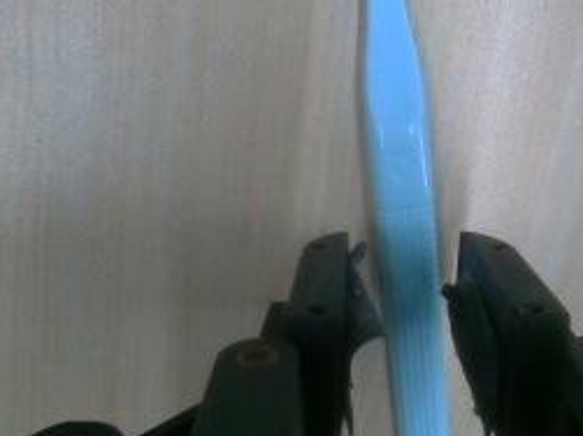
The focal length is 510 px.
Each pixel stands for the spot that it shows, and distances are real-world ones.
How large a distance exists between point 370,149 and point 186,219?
4.6 cm

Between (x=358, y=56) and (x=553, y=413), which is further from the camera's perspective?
(x=358, y=56)

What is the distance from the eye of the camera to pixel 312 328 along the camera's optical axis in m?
0.07

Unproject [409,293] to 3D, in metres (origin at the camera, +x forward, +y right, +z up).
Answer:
(0.098, 0.024, -0.015)

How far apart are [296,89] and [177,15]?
0.093 ft

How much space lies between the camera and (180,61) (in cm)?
11.3

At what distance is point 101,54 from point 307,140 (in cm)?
4.7

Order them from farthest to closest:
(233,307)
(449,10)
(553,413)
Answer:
1. (233,307)
2. (449,10)
3. (553,413)

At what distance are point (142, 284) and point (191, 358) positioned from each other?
0.02 meters

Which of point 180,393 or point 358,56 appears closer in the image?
point 358,56

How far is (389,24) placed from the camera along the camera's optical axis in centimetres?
10.4

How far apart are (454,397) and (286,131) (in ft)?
0.28

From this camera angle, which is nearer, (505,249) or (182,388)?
(505,249)

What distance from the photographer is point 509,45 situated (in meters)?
0.11

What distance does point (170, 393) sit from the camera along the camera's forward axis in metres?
0.14

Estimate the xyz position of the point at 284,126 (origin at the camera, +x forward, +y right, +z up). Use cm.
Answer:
(11.5, -0.1, 2.0)

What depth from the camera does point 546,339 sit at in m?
0.07

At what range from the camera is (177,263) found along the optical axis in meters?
0.13

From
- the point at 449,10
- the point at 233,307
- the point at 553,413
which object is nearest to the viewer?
the point at 553,413

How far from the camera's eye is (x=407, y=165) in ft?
0.36

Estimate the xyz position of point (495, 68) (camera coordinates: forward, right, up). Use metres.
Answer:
(0.108, 0.045, 0.033)

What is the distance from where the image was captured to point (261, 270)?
12.6 centimetres
